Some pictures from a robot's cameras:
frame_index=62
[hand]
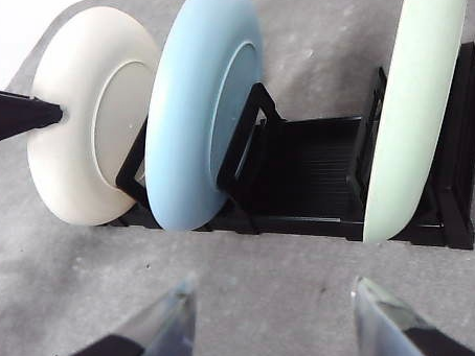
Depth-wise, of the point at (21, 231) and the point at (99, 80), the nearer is the point at (99, 80).
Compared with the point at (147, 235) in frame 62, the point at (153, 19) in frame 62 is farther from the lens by 27.6 centimeters.
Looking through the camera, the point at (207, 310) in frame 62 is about 40.3 centimeters away.
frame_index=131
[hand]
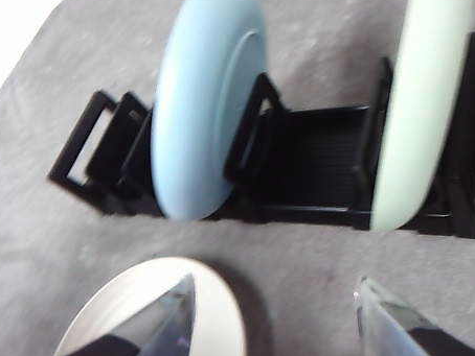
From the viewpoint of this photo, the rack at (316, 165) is 42.1 centimeters away.
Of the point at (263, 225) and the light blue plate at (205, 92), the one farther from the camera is the point at (263, 225).
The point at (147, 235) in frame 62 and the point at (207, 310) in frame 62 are 12.7 centimeters apart.
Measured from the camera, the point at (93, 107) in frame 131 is 54.0 centimeters away.
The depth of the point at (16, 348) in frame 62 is 50.5 centimeters.
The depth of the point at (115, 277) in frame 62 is 48.8 centimeters.
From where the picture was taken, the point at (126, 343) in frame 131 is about 9.2 centimeters away.
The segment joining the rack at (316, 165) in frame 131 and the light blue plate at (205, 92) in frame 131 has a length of 15.5 centimeters.
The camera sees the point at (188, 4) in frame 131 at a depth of 29.9 centimeters.
